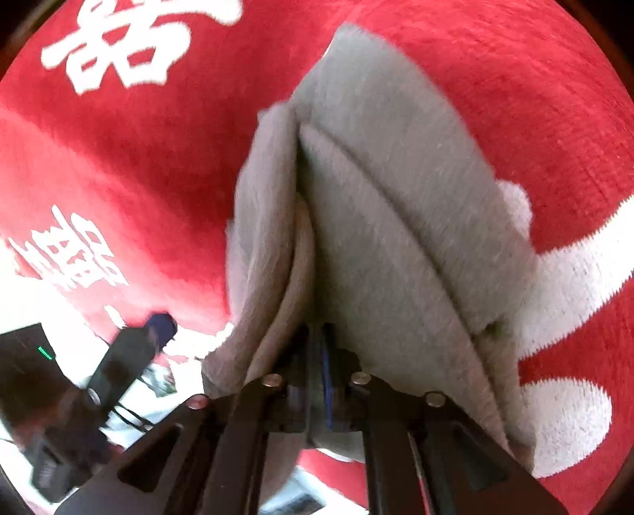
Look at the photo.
closer to camera (point column 285, row 343 vs point column 374, row 411)	point column 374, row 411
depth to point column 433, row 288	8.3 cm
Euclidean point column 433, row 288–point column 374, row 411	4.9 cm
measured distance point column 417, row 145 to point column 285, row 343	10.2 cm
distance from point column 370, row 410 to point column 265, row 428	3.2 cm
depth to point column 417, row 145	8.7 cm
point column 411, row 158 distance to camera	9.0 cm
